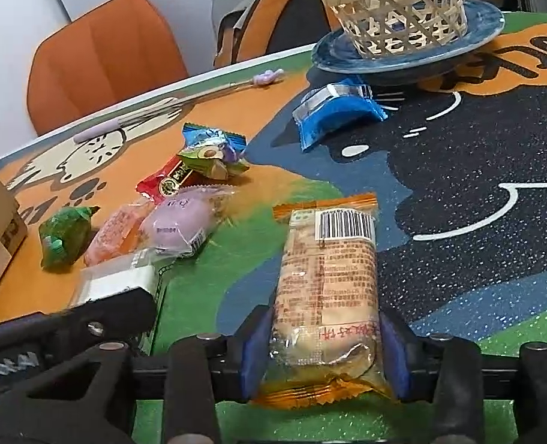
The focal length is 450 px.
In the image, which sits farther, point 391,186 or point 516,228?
point 391,186

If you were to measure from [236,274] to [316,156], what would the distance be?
0.103 metres

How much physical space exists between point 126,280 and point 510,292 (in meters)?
0.177

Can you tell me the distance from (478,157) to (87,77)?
1.168 m

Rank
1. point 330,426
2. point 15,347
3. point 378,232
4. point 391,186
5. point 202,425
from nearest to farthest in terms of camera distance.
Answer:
1. point 202,425
2. point 15,347
3. point 330,426
4. point 378,232
5. point 391,186

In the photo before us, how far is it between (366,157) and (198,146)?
0.359 ft

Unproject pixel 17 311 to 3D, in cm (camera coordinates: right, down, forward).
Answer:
(-19.3, 6.7, 29.3)

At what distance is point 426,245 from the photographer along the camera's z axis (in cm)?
19.2

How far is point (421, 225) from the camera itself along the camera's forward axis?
20.3cm

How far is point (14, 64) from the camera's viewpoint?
3.463 feet

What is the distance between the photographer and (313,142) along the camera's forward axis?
0.293 m

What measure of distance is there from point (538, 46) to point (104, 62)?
3.677 feet

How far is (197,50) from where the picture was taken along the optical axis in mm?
1176

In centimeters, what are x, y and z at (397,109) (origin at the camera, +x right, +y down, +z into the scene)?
(8.5, -7.8, 29.5)

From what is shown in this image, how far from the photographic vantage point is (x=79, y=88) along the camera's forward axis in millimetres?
1135

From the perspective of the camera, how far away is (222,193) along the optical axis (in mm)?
266

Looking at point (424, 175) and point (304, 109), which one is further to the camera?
point (304, 109)

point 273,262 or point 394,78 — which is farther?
point 394,78

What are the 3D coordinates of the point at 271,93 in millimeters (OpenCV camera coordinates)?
(-3, -120, 407)

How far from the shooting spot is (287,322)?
136mm

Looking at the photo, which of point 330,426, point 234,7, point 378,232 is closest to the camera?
point 330,426

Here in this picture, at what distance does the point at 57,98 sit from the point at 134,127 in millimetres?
793

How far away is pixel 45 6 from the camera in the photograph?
113.7 centimetres
